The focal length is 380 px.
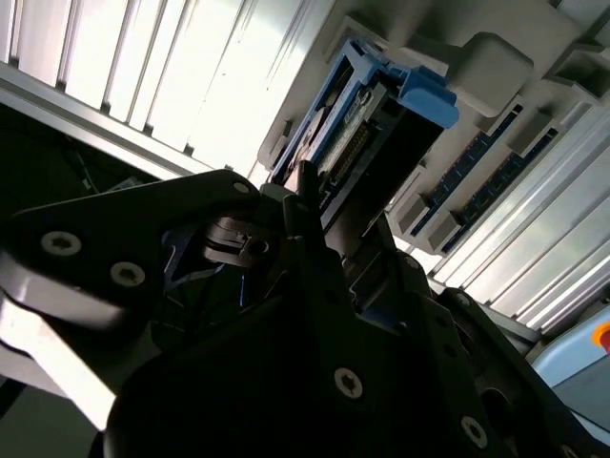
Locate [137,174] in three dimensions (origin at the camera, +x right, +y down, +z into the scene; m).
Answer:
(-0.561, -0.179, 1.268)

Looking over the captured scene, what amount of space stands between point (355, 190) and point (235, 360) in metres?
0.079

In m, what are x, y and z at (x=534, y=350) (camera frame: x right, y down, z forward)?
(0.269, 0.144, 0.435)

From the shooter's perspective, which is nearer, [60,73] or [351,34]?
[351,34]

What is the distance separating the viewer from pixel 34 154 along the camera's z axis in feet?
4.077

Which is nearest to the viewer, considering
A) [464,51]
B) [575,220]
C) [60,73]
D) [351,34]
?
[464,51]

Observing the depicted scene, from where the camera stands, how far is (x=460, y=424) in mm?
68

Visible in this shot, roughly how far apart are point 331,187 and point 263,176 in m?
0.231

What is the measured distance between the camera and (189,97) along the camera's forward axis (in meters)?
0.326

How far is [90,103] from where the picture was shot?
33.1 centimetres

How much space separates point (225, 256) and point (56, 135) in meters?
1.381

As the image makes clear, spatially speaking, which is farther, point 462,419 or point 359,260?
point 359,260

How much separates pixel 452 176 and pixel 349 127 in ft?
0.719

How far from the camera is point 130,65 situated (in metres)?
0.314

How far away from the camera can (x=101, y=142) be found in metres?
0.345

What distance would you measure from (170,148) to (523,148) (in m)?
0.306

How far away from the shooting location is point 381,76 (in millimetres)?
133

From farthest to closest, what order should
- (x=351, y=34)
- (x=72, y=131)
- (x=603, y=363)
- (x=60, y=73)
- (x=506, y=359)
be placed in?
(x=603, y=363) > (x=72, y=131) > (x=60, y=73) > (x=351, y=34) > (x=506, y=359)

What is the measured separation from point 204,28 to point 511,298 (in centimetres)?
40.8

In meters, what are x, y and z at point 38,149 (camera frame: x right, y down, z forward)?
(-0.877, -0.257, 1.233)

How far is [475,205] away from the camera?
340mm

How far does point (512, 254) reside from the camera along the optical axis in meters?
0.388
